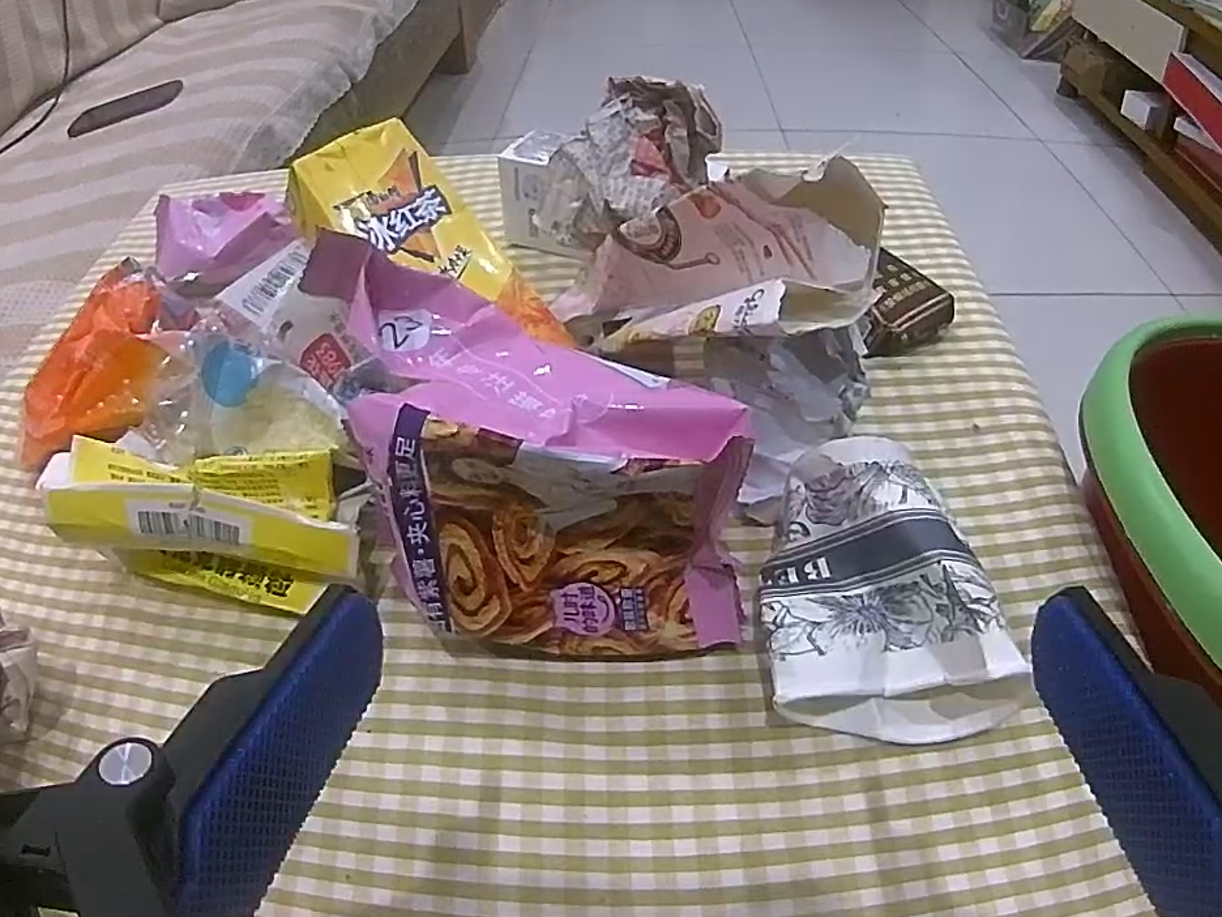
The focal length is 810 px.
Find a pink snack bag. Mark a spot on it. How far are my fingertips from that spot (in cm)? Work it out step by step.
Where the fingertips would meet: pixel (713, 594), depth: about 12.9 cm
Pink snack bag: pixel (558, 493), depth: about 20.9 cm
Forward = object depth - fingertip depth = 20.9 - 12.9 = 8.0 cm
Right of the fingertips: about -4.0 cm
Down from the fingertips: about -0.5 cm
Straight-line distance = sqrt(forward^2 + right^2 + down^2) = sqrt(8.0^2 + (-4.0)^2 + (-0.5)^2) = 9.0 cm
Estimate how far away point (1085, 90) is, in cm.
177.9
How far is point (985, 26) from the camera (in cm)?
239.6
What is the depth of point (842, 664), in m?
0.220
